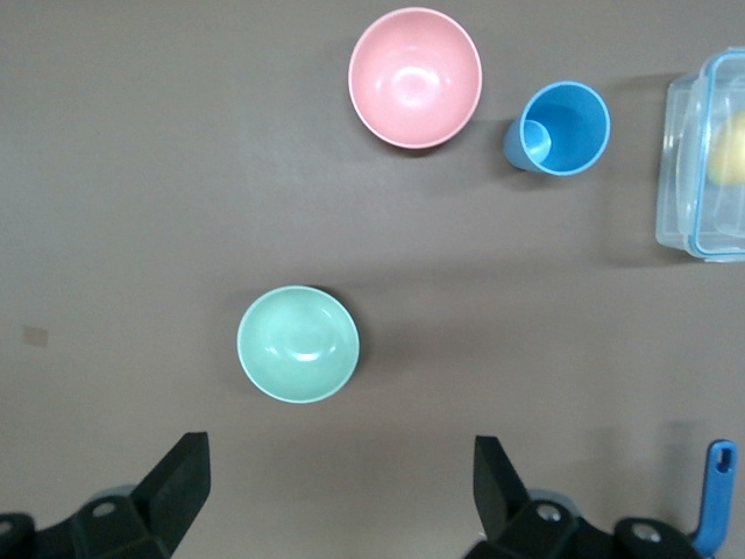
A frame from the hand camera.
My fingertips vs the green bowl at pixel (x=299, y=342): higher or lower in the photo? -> The fingertips are lower in the photo.
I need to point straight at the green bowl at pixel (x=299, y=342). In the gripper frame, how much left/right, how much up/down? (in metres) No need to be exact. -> Shift 0.08 m left and 0.06 m down.
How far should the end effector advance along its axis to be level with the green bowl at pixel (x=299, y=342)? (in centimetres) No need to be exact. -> Around 38 cm forward.
